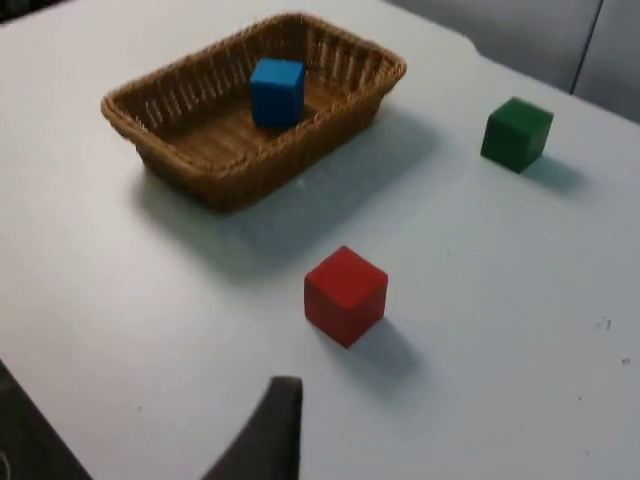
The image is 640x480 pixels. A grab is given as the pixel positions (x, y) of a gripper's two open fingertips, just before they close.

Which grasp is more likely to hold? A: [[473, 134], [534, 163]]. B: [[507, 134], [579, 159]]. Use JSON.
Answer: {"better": "A", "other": "finger_hits_object"}

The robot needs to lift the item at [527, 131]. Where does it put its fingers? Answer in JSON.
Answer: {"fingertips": [[474, 139], [551, 134]]}

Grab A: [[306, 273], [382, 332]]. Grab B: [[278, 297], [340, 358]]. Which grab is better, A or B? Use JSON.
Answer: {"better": "A", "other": "slips"}

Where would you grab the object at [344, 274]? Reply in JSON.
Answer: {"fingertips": [[298, 317], [398, 300]]}

